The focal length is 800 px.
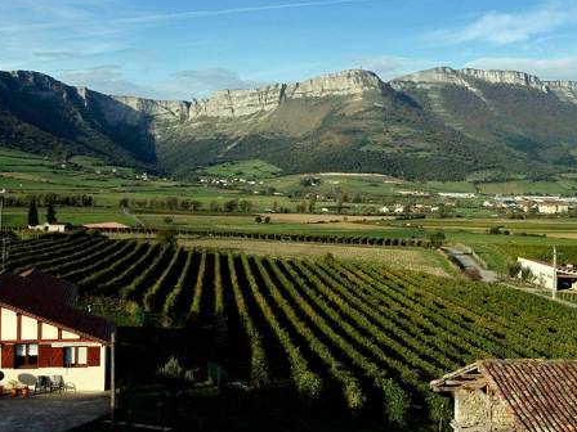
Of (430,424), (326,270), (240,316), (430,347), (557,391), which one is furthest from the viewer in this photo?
(326,270)

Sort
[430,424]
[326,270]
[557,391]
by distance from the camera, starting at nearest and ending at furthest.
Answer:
[557,391] → [430,424] → [326,270]

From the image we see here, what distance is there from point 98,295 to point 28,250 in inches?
1023

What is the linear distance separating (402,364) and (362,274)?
3801cm

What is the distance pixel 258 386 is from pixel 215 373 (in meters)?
2.04

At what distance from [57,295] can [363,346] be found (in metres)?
14.7

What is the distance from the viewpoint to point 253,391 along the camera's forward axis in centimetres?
3063

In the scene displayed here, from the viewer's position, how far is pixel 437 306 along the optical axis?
55.2 m

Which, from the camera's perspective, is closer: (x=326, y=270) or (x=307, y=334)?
(x=307, y=334)

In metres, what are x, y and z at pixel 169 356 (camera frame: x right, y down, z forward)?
(-5.28, 6.25, 35.89)

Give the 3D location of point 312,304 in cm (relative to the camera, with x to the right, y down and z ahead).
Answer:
(160, 592, 5419)

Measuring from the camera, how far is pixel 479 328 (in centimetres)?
4584

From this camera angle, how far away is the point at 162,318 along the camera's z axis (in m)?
43.8

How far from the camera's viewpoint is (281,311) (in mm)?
50130

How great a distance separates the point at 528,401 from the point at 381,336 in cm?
2318

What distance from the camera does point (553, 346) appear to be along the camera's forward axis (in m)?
40.9

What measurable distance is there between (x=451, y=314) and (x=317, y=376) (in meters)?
22.5

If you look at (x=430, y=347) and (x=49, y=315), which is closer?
(x=49, y=315)

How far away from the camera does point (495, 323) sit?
4787 cm

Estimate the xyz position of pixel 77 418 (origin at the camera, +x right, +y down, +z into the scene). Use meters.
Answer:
(-6.76, 6.52, 26.07)

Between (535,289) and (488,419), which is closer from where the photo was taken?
(488,419)

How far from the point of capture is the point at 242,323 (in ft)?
147

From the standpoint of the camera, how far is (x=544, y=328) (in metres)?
47.0
